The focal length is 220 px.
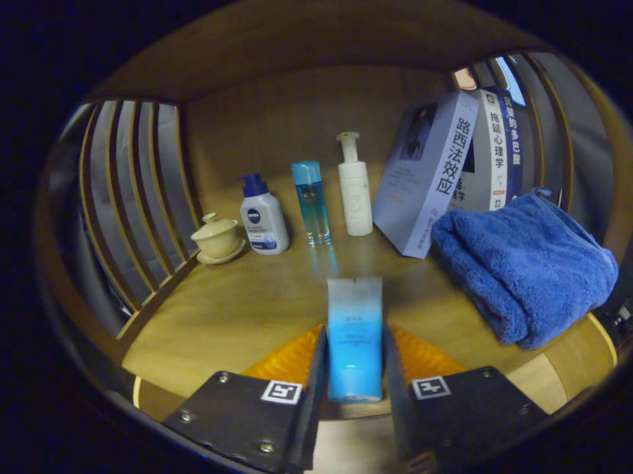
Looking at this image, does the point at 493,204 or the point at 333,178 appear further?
the point at 333,178

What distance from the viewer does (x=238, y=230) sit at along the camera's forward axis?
402 millimetres

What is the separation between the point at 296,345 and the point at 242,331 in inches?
3.65

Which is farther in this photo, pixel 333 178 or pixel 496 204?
pixel 333 178

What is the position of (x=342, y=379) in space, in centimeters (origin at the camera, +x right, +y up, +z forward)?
(1.0, -9.0, 9.4)

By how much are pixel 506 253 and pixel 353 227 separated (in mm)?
246

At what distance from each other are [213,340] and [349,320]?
0.14 m

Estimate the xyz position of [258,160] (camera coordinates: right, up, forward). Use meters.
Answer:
(-0.109, 0.155, 0.356)

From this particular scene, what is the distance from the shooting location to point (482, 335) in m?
0.11

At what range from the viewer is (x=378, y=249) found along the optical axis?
29.1 cm

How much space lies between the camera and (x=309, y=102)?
0.31 metres

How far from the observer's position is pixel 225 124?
1.059 ft

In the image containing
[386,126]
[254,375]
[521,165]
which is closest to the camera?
[254,375]

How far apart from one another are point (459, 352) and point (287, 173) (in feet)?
1.23

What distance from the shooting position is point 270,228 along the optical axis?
1.023ft

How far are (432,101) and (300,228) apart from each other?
33.8 centimetres

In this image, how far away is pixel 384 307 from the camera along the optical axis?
0.591 ft

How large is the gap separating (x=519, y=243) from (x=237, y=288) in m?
0.31

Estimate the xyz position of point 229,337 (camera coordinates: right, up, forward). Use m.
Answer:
(-0.087, -0.106, 0.172)

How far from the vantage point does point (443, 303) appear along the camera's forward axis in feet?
0.54

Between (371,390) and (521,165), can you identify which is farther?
(521,165)

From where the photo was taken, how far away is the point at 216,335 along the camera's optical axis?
17.6 centimetres

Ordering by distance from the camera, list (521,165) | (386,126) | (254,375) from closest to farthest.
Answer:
(254,375) → (521,165) → (386,126)
